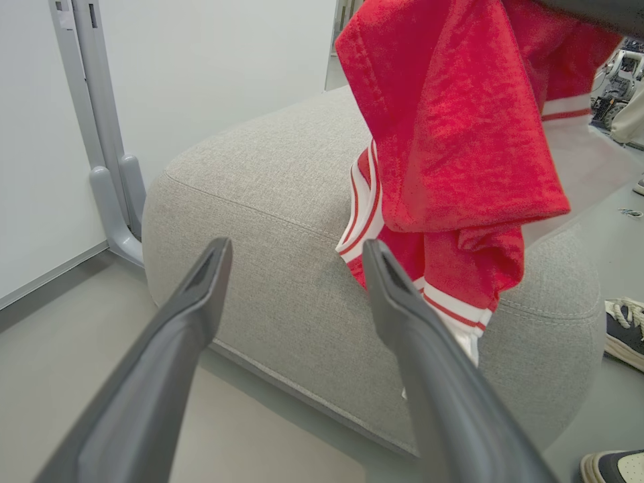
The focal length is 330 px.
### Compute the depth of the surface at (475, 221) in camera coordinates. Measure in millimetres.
185 mm

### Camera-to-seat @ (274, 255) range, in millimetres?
342 mm

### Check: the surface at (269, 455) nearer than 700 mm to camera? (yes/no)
yes

